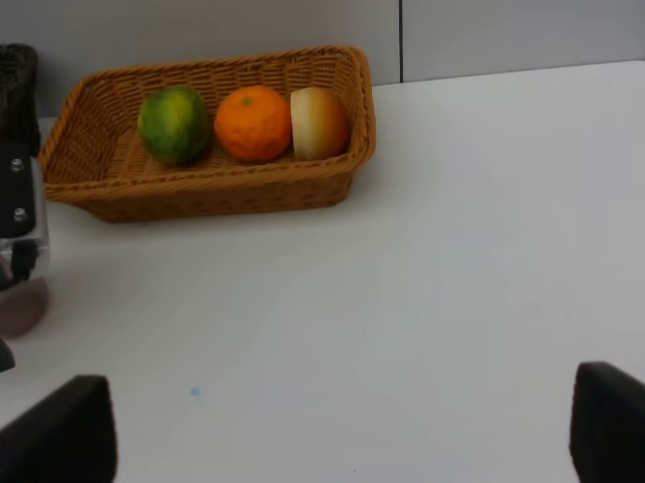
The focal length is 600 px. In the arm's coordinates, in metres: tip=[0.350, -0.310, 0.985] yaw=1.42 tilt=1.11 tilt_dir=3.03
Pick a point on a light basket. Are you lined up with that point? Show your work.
Light basket: at (358, 91)
Going straight down, the gripper lands: below the picture
Offset right in the picture ≈ 0.014 m
Offset up in the picture ≈ 0.370 m
Picture right, in the arm's axes = (cos(yaw), sin(yaw)) = (cos(1.42), sin(1.42)) = (0.150, 0.989)
Picture up, in the arm's axes = (-sin(yaw), cos(yaw)) = (-0.989, 0.150)
Move = offset right × picture right + offset up × picture up = 0.014 × (0.150, 0.989) + 0.370 × (-0.989, 0.150) = (-0.364, 0.069) m
Target = tip + move = (0.350, -0.310) + (-0.364, 0.069) = (-0.014, -0.241) m
Distance to move = √((-0.364)² + 0.069²) = 0.370 m
Lined up (within 0.02 m)? 0.370 ≥ 0.02, so no
